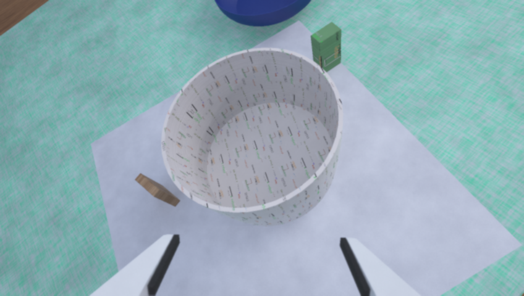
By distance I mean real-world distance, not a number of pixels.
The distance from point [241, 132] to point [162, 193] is 5 inches.
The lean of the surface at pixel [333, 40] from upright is 0°.
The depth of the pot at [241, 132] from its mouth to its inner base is 4 inches.
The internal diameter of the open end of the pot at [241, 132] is 7 inches.
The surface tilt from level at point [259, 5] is 0°.
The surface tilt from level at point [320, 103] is 86°.
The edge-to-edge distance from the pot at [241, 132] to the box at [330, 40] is 2 inches.
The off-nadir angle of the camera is 29°.
